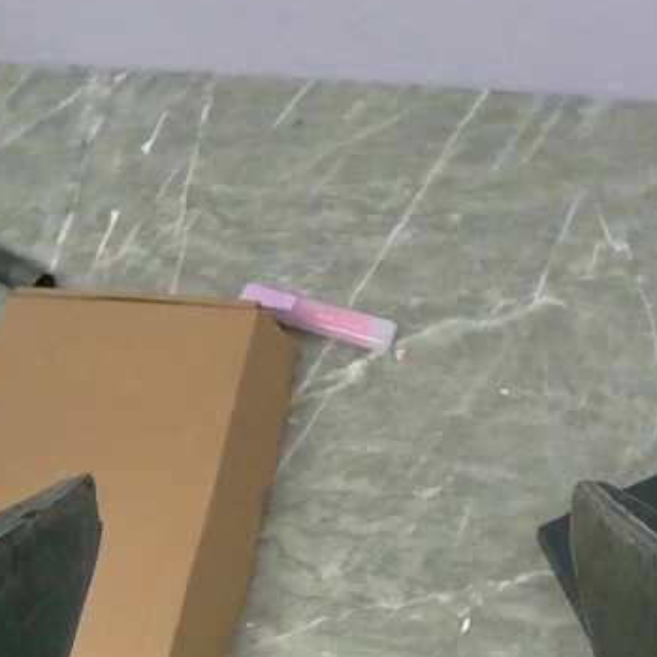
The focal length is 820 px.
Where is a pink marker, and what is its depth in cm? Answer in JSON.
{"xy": [300, 311], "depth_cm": 58.2}
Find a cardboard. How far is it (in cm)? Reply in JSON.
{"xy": [132, 384], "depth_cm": 51.2}
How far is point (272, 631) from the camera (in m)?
0.491
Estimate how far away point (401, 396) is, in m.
0.550
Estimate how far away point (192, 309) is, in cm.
53.0
